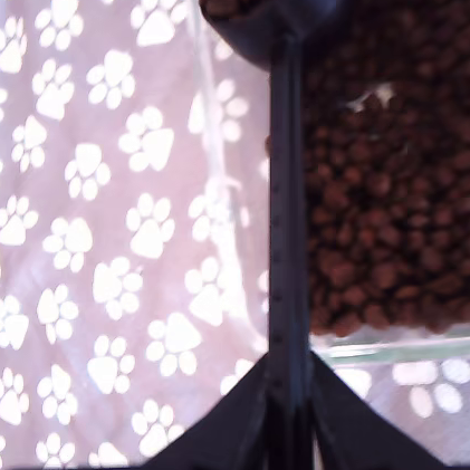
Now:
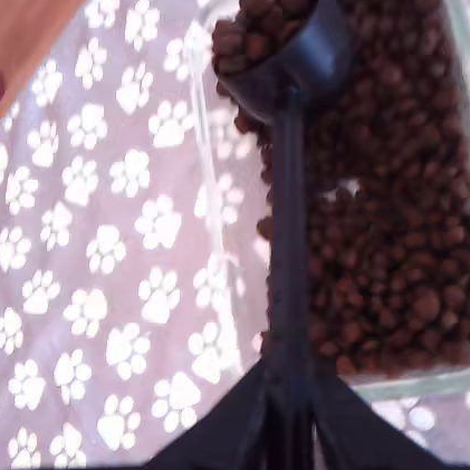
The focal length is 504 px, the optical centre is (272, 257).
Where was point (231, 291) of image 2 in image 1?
[234, 223]
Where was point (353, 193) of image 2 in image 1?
[384, 102]
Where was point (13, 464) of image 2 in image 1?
[1, 407]
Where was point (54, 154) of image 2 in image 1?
[22, 57]
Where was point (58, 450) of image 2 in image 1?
[47, 392]
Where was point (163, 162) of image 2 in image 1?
[150, 65]
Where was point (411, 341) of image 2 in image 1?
[462, 287]
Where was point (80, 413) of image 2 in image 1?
[68, 354]
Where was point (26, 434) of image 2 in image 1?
[11, 375]
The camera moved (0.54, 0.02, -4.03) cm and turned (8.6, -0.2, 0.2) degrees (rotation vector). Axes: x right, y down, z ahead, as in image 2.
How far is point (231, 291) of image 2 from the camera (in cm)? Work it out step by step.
Match in image 1: (234, 223)
Lens distortion: small
With the camera's turn undone = (234, 223) rotated by (-8.6, 0.2, -0.2) degrees = (236, 299)
Parallax in y = 299 - 291 = 8 px, too small to triangulate
Depth by eye ≈ 28.3 cm
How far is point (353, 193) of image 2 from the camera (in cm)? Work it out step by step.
Match in image 1: (384, 102)
Lens distortion: small
With the camera's turn undone = (384, 102) rotated by (-8.6, 0.2, -0.2) degrees = (382, 181)
Parallax in x = 382 - 353 = 29 px
Pixels from centre = 382 - 272 = 110 px
Depth = (focal length × move right - pixels from centre × move ahead) / parallax = (504 × 0.54 - 110 × (-4.03)) / 29 = (272.16 - (-443.3)) / 29 = 715.46 / 29 = 24.7 cm
